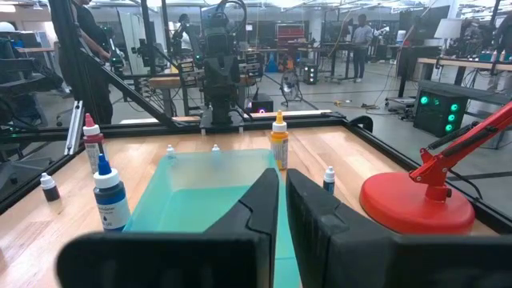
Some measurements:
Q1. With a dark bar growing down from the image's top, would the blue-capped bottle at column 109, row 189 stay uncovered longer than the red-capped food coloring bottle at column 93, row 138?
A1. yes

Q2. In a nearest-first ordering of the orange bottle at column 278, row 134 and the blue-capped bottle at column 109, row 189 by distance from the camera, would placing the blue-capped bottle at column 109, row 189 first be wrong or correct?
A2. correct

Q3. Which side of the red-capped food coloring bottle at column 93, row 138 needs a block so the orange bottle at column 278, row 134 can't slide sideways into it, right or left, from the camera's view?
A3. right

Q4. For an arm entering from the right edge of the camera's view, which of the orange bottle at column 278, row 134 or the blue-capped bottle at column 109, row 189 is first in line?
A4. the orange bottle

Q5. If the robot must leave behind whichever item appears nearer the top of the photo, which of the blue-capped bottle at column 109, row 189 or the red-capped food coloring bottle at column 93, row 138 does it take?
A5. the blue-capped bottle

Q6. If both were identical tools, which would look larger to this wrist camera, the blue-capped bottle at column 109, row 189 or the orange bottle at column 278, row 134?
A6. the blue-capped bottle

